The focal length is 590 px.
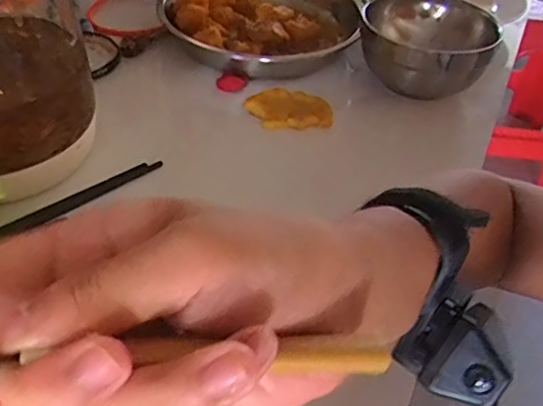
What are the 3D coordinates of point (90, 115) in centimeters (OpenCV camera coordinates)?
(-13.4, -6.5, 44.1)

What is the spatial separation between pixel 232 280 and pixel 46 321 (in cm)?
4.6

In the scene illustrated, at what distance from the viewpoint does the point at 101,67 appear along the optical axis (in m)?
0.571

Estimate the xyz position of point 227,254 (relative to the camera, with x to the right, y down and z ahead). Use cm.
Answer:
(-1.1, 1.4, 15.6)

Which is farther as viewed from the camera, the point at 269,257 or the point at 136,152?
the point at 136,152

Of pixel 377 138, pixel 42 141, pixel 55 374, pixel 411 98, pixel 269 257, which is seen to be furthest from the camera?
pixel 377 138

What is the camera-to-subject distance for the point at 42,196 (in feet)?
1.411

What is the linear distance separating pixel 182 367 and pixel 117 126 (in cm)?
46.1

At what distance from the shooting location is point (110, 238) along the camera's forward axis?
171mm

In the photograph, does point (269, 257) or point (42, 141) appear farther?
point (42, 141)

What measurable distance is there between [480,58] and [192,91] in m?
0.256

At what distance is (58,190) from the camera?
1.425ft

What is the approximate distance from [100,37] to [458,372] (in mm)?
495

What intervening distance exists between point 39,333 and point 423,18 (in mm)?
510

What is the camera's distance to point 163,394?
13.3 centimetres

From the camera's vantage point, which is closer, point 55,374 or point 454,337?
point 55,374

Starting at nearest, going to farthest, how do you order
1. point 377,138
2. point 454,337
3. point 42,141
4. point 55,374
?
point 55,374, point 454,337, point 42,141, point 377,138

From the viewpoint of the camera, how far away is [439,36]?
58.0 centimetres

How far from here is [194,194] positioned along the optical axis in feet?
1.901

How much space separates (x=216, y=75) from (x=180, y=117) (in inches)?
2.38

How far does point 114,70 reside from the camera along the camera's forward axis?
571 mm

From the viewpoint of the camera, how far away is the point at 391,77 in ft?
1.788

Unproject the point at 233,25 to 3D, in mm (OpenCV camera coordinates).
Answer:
(-40, -191, 632)
